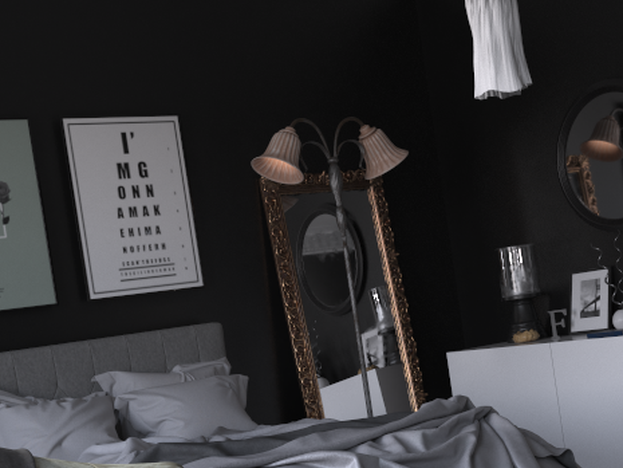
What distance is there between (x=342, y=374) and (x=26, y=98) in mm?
2613

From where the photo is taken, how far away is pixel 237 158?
7.67m

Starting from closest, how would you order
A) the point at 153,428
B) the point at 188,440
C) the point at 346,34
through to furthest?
the point at 188,440 < the point at 153,428 < the point at 346,34

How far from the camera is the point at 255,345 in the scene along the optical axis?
753 cm

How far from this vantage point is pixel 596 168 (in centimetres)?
742

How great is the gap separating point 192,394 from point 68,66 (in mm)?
2099

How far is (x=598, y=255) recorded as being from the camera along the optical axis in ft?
24.6

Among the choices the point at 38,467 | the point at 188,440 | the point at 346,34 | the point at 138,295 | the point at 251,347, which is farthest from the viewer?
the point at 346,34

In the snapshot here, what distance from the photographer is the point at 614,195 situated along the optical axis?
7.32 metres

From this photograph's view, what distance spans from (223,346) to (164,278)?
1.79ft

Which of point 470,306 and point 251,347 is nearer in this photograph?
point 251,347

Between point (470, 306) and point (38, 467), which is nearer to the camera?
point (38, 467)

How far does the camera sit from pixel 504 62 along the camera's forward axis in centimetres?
386

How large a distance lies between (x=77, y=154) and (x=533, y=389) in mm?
3041

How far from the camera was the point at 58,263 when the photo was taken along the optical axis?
6.86 metres

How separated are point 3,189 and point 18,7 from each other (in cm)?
108

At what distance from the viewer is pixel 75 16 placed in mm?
7161

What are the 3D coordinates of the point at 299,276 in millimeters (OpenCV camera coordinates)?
(-78, 280, 7706)

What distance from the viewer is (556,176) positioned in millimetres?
7737

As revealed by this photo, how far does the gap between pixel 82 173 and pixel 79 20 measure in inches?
36.3

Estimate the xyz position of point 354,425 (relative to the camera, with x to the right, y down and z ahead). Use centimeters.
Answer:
(19, 87, 534)

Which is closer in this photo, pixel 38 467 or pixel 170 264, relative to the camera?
pixel 38 467

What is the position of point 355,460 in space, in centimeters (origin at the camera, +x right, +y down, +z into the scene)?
(17, 88, 458)
